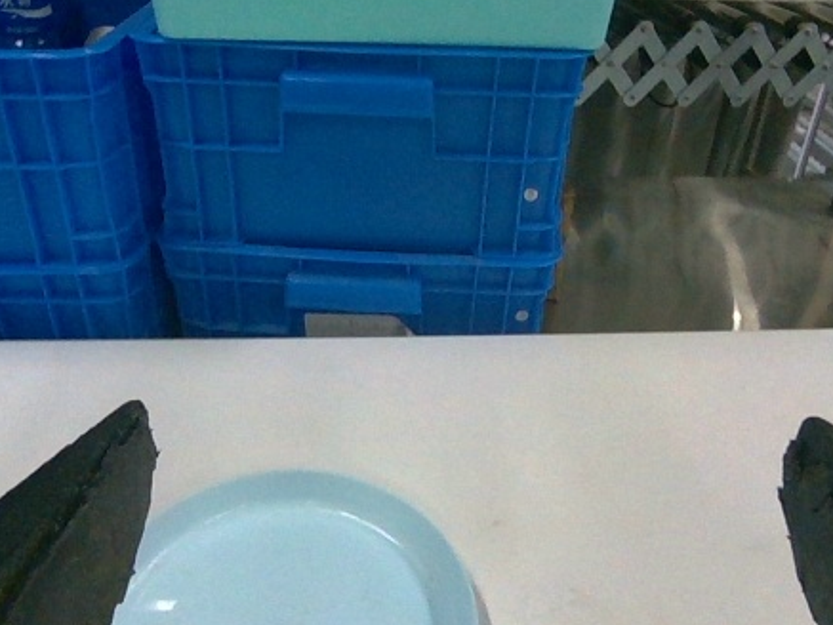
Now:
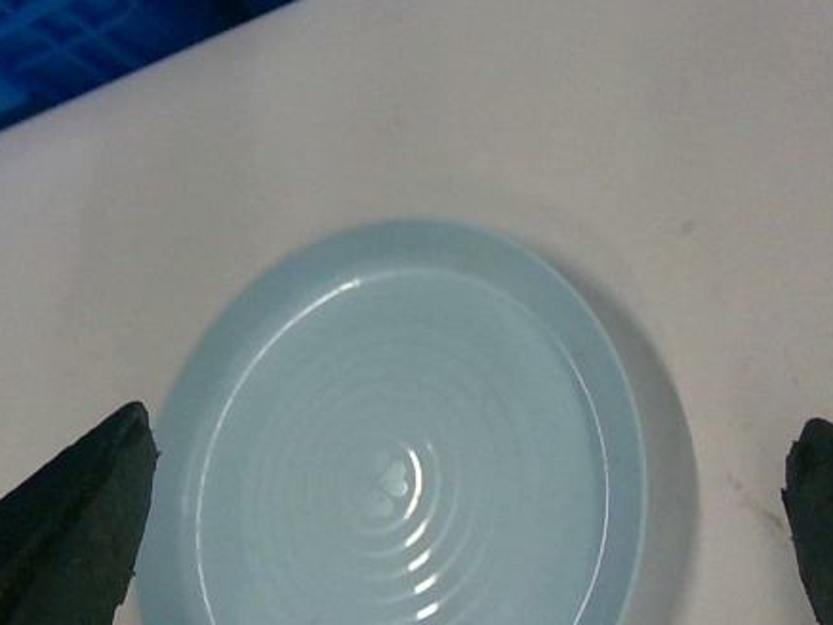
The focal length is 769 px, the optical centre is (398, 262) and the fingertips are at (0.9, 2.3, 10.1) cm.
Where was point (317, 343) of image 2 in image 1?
[232, 545]
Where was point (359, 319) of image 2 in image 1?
[268, 534]
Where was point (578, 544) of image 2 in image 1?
out of view
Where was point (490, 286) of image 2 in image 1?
[370, 528]
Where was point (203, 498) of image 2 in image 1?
out of view
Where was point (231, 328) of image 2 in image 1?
[167, 520]
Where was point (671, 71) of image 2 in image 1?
[491, 443]
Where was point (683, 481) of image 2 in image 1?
out of view
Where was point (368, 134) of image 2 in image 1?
[289, 426]
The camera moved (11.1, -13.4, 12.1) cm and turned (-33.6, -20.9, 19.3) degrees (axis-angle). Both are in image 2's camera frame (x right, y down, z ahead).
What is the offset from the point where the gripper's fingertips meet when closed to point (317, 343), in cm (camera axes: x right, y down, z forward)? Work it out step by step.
Same point in image 1: (232, 545)
Lens distortion: small
Without the rotation = (232, 545) rotated by (33.6, 20.9, -19.3) degrees = (542, 72)
Parallax in y = 72 - 343 = -271 px
Pixels from centre = 72 - 262 = -190 px
Depth = (focal length × move down - pixels from centre × move ahead) / parallax = (769 × (-13.4) - (-190) × 12.1) / (-271) = (-10304.6 - (-2299)) / (-271) = -8005.6 / (-271) = 29.5 cm
Right of the camera = (x - centre x) × depth / focal length = (317 - 398) × 29.5 / 769 = -3.1 cm
Down from the camera = (y - centre y) × depth / focal length = (343 - 262) × 29.5 / 769 = 3.1 cm
Offset = (right, down, depth) - fingertips = (-3.1, 3.1, 29.5) - (0.9, 2.3, 10.1) = (-4.0, 0.8, 19.4) cm
Between the fingers? no
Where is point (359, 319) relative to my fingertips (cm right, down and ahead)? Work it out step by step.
Same point in image 1: (268, 534)
Lens distortion: small
Without the rotation = (268, 534) rotated by (33.6, 20.9, -19.3) degrees = (573, 51)
Parallax in y = 51 - 319 = -268 px
Pixels from centre = 51 - 262 = -211 px
Depth = (focal length × move down - pixels from centre × move ahead) / parallax = (769 × (-13.4) - (-211) × 12.1) / (-268) = (-10304.6 - (-2553.1)) / (-268) = -7751.5 / (-268) = 28.9 cm
Right of the camera = (x - centre x) × depth / focal length = (359 - 398) × 28.9 / 769 = -1.5 cm
Down from the camera = (y - centre y) × depth / focal length = (319 - 262) × 28.9 / 769 = 2.1 cm
Offset = (right, down, depth) - fingertips = (-1.5, 2.1, 28.9) - (0.9, 2.3, 10.1) = (-2.4, -0.2, 18.8) cm
Between the fingers? no
